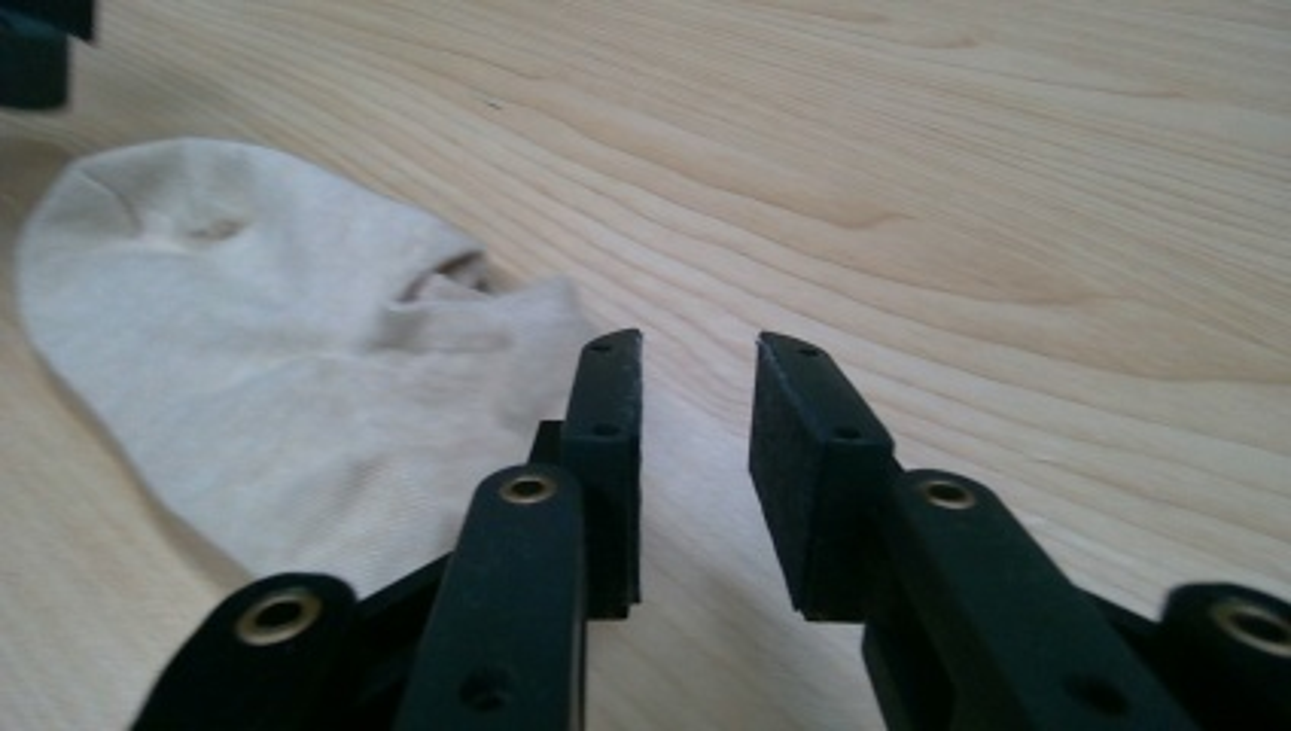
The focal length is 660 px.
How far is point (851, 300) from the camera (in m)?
0.165
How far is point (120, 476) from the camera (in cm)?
14.9
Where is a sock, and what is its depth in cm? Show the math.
Position in the image: (275, 333)
Edge pixels: (193, 527), (356, 187)
Size in the image = √((356 - 193)² + (527 - 187)²) = 377 px
Real size ≈ 8.7 cm
Distance from the camera = focal length × real size / size in the image = 660 × 8.7 / 377 = 15.2 cm
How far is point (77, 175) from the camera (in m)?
0.173
